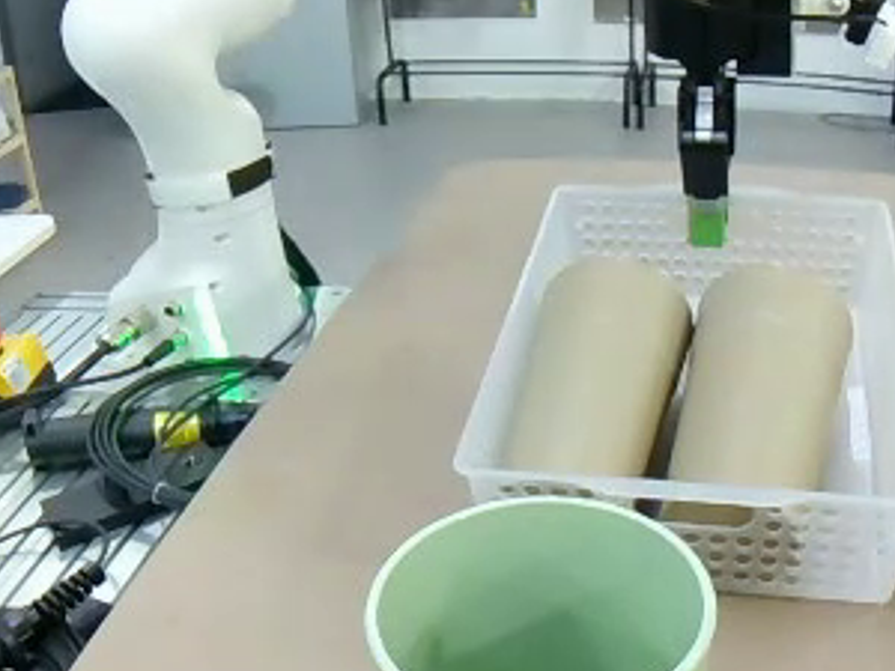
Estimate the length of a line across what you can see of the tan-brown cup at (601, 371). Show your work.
Physical size ≈ 7.4 cm
Edges: (528, 352), (673, 390)
Size in pixels = √((673 - 528)² + (390 - 352)²) = 150 px
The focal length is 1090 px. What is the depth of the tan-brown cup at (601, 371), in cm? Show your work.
Depth = focal length × physical size / size in pixels = 1090 × 7.4 / 150 = 53.8 cm
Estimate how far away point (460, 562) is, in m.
0.295
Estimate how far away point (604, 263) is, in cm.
55.6
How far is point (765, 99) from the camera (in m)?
3.860
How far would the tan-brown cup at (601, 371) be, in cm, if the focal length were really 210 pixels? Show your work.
Depth = focal length × physical size / size in pixels = 210 × 7.4 / 150 = 10.4 cm
